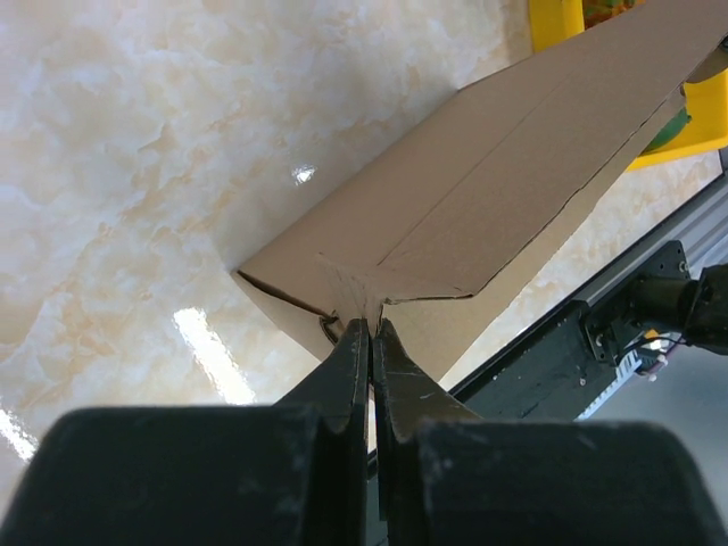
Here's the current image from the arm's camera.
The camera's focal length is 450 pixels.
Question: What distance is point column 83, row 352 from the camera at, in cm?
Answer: 29.4

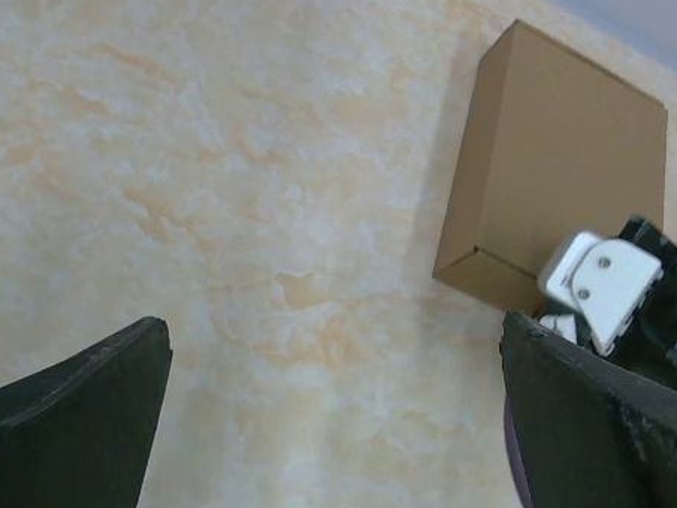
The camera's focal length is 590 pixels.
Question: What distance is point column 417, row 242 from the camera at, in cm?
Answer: 48.8

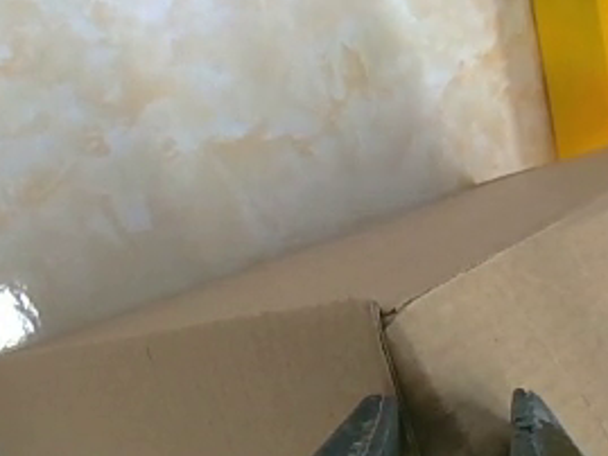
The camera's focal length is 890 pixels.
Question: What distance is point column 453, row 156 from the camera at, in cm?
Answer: 44.3

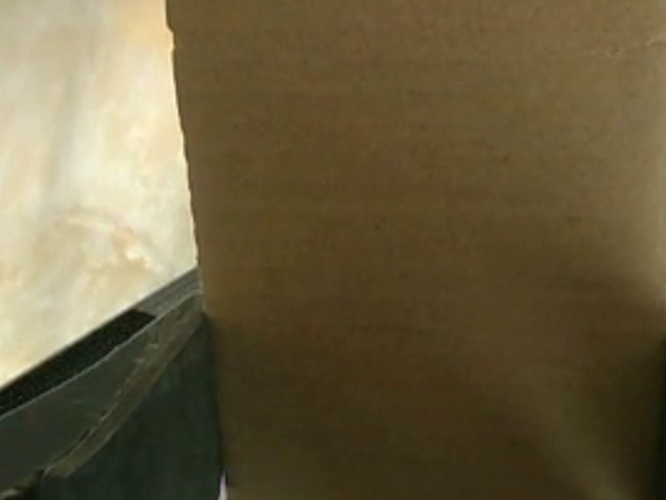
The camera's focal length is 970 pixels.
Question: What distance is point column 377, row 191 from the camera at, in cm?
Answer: 12.3

